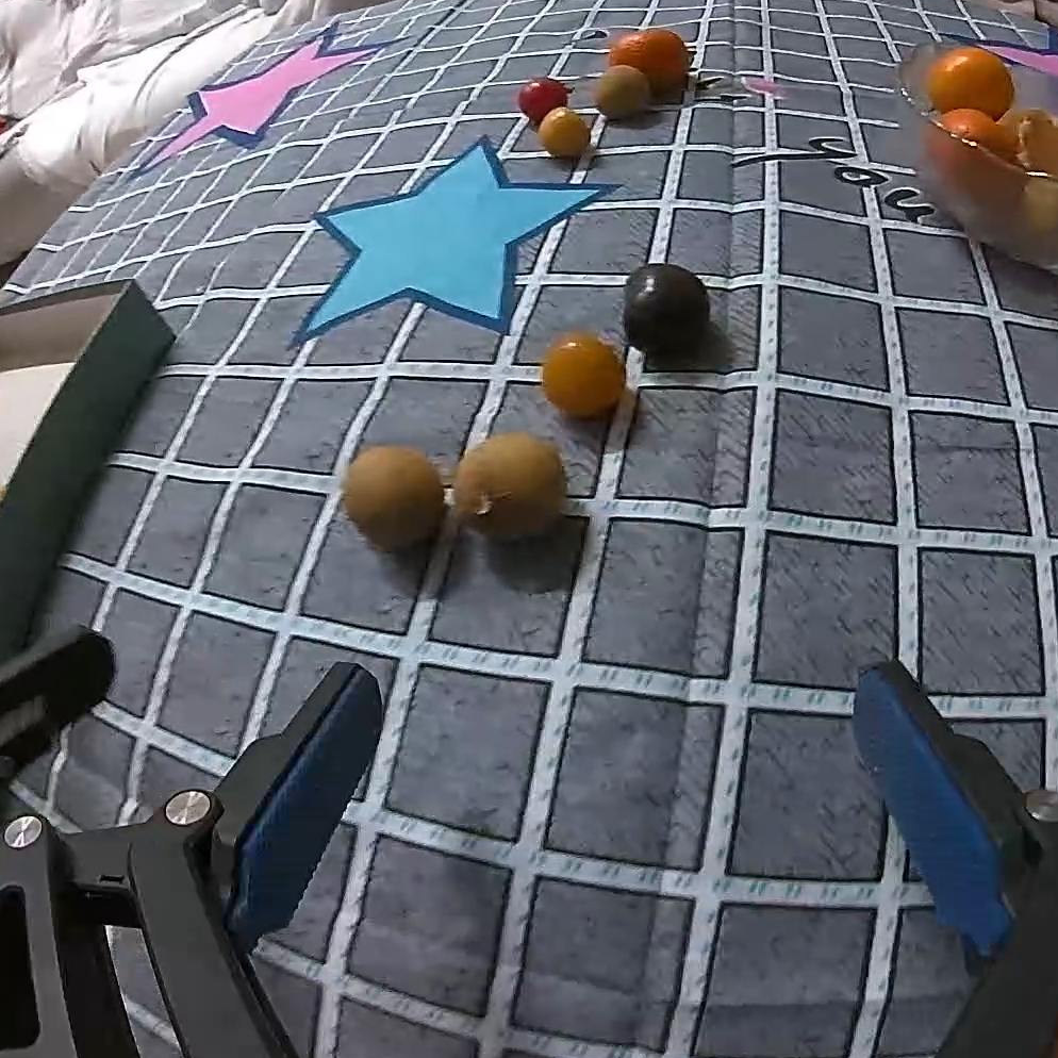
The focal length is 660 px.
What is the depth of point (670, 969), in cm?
10.7
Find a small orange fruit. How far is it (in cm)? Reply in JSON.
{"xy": [579, 370], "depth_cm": 16.6}
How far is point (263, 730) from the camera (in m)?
0.142
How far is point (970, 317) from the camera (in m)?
0.184
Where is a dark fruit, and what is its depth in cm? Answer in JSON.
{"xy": [668, 308], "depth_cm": 17.3}
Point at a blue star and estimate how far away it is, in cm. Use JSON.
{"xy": [437, 246], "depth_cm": 22.8}
